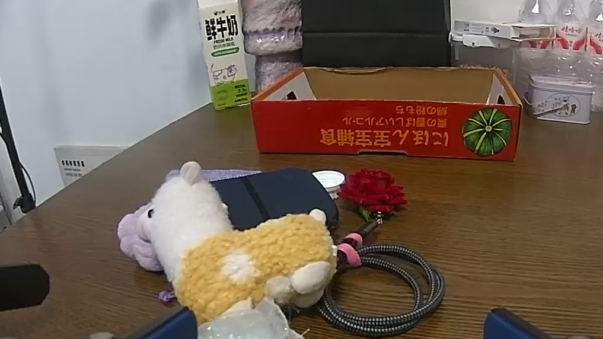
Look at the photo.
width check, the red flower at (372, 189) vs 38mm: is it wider Yep
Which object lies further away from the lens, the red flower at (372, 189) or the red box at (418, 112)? The red box
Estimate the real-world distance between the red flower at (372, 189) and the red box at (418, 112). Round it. 6in
